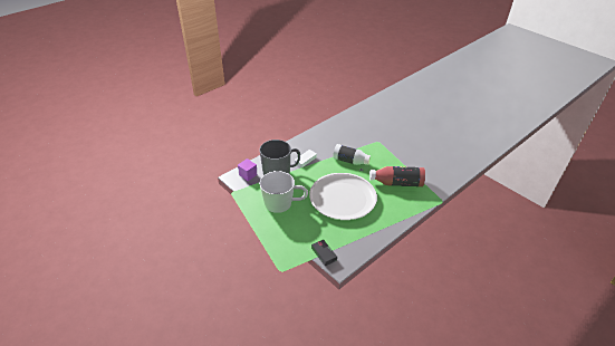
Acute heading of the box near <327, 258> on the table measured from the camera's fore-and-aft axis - 31°
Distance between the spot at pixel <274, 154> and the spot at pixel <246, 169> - 4 inches
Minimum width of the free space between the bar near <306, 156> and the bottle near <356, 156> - 2 inches
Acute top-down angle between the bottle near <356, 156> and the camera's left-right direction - 23°
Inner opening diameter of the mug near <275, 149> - 3 inches
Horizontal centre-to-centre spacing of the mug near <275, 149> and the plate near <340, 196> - 9 inches
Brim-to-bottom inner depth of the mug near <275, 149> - 4 inches
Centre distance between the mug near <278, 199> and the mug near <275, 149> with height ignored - 5 inches
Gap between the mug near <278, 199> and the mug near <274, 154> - 1 inch
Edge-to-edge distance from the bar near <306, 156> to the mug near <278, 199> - 5 inches
